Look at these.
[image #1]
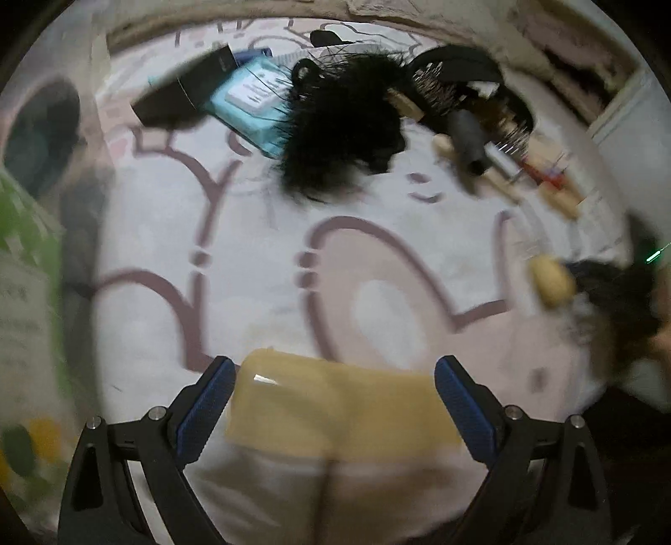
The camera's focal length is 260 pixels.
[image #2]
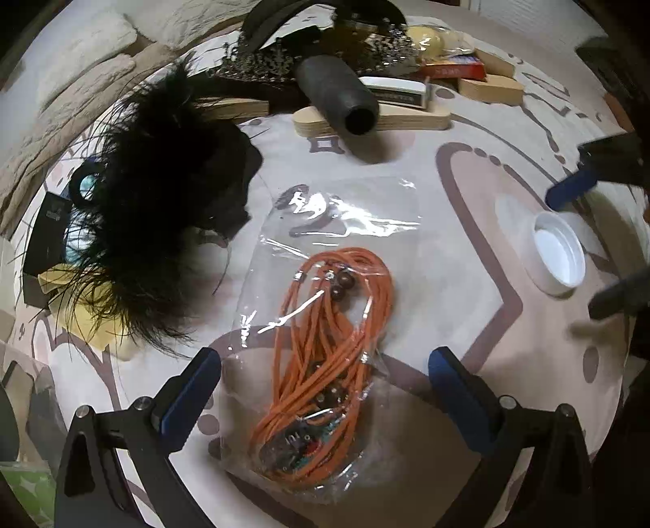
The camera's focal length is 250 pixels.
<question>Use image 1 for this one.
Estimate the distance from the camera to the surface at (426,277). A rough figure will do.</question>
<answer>194 mm</answer>
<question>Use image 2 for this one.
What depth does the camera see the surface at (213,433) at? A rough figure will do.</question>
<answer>108 mm</answer>
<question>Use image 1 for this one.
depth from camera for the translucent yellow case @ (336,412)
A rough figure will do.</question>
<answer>149 mm</answer>
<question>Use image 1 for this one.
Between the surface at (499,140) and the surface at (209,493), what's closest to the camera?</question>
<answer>the surface at (209,493)</answer>
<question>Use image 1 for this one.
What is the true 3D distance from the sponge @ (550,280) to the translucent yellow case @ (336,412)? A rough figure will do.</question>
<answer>236 mm</answer>
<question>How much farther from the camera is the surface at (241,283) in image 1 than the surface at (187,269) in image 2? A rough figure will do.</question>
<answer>26 mm</answer>
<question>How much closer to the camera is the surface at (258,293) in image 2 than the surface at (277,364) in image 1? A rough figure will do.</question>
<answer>22 mm</answer>
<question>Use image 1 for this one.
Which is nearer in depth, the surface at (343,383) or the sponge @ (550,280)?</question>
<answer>the surface at (343,383)</answer>
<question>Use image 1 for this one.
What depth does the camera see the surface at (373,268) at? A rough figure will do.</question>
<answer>189 mm</answer>
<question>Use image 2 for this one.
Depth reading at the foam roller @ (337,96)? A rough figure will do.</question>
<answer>128 mm</answer>
